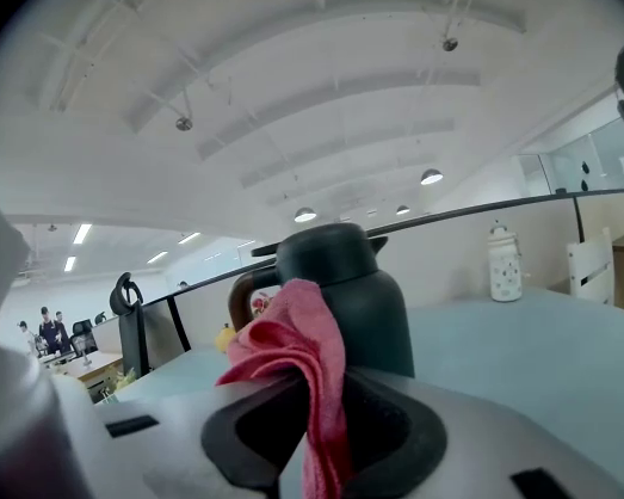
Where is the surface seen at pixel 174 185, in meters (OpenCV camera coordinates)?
(-2.474, -1.212, 2.849)

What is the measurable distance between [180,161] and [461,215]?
13.219 feet

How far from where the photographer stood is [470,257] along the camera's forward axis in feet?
1.360

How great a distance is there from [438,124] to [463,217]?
4978mm

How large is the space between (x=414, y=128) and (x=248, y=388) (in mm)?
5267

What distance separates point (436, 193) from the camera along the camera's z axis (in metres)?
5.248

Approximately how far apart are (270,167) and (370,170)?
112.22 inches

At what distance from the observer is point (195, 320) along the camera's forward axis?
65.5 cm

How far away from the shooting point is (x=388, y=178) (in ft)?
17.463

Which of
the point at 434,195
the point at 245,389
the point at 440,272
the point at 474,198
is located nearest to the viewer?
the point at 245,389

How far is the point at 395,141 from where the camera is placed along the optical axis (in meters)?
3.940

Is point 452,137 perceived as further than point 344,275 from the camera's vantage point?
Yes

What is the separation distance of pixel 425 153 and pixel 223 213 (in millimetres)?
5604

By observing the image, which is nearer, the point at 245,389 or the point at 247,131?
the point at 245,389

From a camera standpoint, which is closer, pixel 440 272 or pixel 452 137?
pixel 440 272

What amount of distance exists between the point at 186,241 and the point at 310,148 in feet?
15.232

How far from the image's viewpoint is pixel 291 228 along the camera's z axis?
7277mm

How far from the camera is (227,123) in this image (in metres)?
2.729

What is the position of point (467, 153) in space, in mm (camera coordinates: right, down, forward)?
(3752, -2562, 3382)

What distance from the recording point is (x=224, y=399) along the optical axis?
0.056 metres

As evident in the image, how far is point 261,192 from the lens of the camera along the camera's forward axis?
5033 mm

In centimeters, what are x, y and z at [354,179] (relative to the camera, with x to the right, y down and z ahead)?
(128.3, -217.2, 534.7)

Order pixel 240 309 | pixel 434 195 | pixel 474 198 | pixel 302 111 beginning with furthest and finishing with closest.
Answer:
1. pixel 434 195
2. pixel 474 198
3. pixel 302 111
4. pixel 240 309
